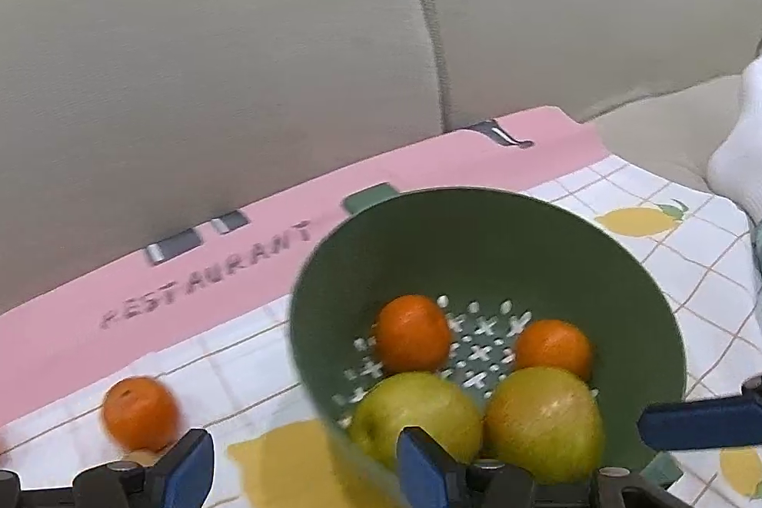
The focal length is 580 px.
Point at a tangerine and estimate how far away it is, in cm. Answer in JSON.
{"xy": [410, 330], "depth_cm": 30.2}
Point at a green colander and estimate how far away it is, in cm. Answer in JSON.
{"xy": [504, 260], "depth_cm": 33.6}
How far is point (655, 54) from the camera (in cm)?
60.0
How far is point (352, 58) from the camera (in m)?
0.463
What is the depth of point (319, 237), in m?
0.421
